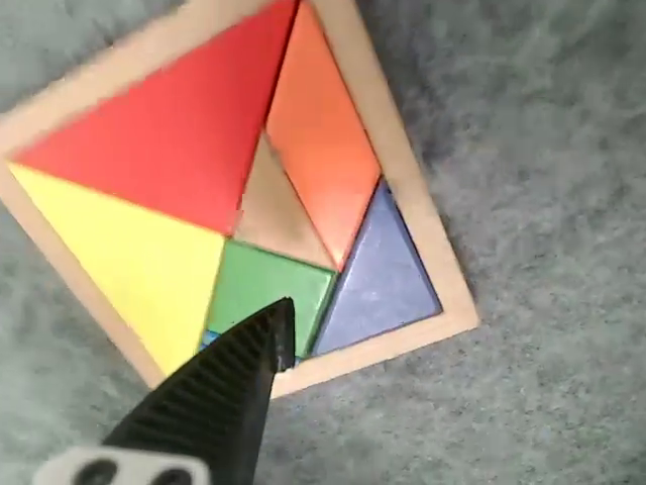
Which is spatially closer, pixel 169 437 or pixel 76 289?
pixel 169 437

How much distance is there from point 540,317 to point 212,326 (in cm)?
11.5

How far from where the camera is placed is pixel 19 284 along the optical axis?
0.184 meters

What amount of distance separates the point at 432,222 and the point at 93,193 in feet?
0.363

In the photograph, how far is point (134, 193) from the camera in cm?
15.0

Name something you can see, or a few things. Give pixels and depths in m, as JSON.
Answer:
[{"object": "red triangle", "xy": [171, 131], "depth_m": 0.140}, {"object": "green square", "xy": [268, 288], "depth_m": 0.157}, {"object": "purple-blue triangle", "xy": [379, 273], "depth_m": 0.153}, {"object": "yellow triangle", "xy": [131, 253], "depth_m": 0.158}, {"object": "tray", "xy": [424, 217], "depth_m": 0.143}]

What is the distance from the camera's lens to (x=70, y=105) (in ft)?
0.471

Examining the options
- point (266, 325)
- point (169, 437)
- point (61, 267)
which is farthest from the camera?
point (61, 267)

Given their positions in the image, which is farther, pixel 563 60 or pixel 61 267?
pixel 61 267

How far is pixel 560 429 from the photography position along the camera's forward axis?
17.6 centimetres

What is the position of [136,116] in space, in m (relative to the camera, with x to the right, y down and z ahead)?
(-0.055, -0.036, 0.140)

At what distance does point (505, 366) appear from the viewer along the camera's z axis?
0.548ft

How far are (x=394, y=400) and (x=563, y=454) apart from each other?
0.070 metres

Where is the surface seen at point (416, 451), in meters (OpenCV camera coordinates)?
(0.040, 0.087, 0.186)

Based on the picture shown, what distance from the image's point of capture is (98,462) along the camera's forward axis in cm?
7.3

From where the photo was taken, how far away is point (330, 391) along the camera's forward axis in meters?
0.180

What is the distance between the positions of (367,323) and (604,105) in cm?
9.7

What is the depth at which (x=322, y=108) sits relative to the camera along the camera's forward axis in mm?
130
